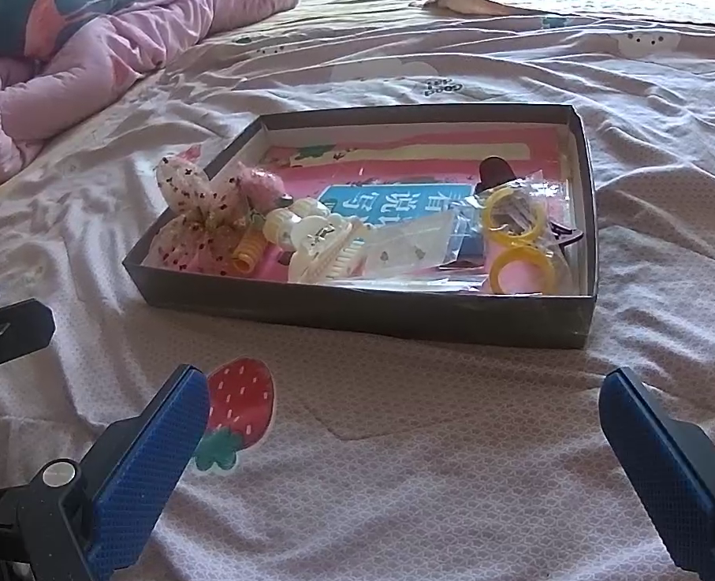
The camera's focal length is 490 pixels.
From the camera, how far is point (618, 278) in cm? Just the number.
26.1
Between the shallow dark cardboard tray @ (362, 318) and the dotted fabric bow @ (196, 206), how far is it in cm? Just the number.
16.8
Quick one: depth of the bunched pink quilt @ (39, 92) in cm? Just the number.
68.7
what is distance between point (255, 146) and the bunched pink quilt @ (39, 92)
Report lengths in cm. Just the number.
57.6
What's the distance to the dotted fabric bow @ (196, 206) from the camera position in cm? Just the number.
34.7
